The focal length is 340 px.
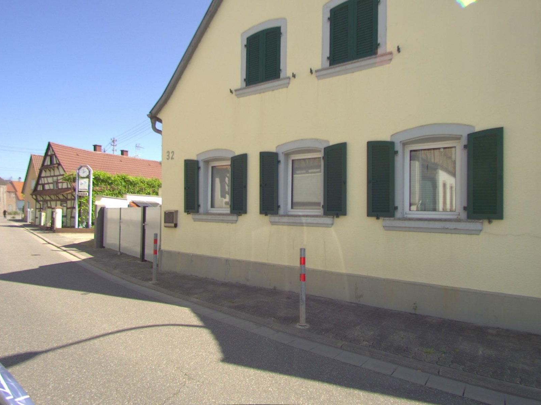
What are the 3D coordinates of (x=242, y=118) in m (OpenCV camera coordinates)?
(-0.57, -1.69, 6.95)

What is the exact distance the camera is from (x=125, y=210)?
10.9m

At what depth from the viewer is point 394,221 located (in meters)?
5.27

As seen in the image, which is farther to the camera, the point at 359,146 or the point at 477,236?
the point at 359,146

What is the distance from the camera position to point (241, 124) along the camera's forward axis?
6934mm

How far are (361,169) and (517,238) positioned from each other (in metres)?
2.26

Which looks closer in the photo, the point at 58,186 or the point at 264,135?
the point at 264,135

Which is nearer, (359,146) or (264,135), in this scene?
(359,146)

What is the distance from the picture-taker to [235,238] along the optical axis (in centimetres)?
696

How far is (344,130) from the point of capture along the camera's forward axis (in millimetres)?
5711

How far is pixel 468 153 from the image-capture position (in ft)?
15.6

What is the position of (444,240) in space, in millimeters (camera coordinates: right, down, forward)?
(2465, 529, 4862)

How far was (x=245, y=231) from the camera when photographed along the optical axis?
685cm

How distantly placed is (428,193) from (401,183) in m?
0.45

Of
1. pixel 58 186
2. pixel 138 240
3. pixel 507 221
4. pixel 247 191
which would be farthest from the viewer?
pixel 58 186

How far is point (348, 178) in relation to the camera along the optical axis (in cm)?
565

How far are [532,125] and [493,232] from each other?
4.57ft

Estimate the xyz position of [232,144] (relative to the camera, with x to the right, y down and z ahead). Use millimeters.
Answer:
(-807, -1189, 7095)

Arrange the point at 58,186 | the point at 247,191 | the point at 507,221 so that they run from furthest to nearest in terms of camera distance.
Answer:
1. the point at 58,186
2. the point at 247,191
3. the point at 507,221

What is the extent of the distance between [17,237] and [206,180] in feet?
41.4

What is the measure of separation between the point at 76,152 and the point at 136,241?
82.1 ft

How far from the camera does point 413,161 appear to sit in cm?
542

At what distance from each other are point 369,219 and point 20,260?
8.40 m
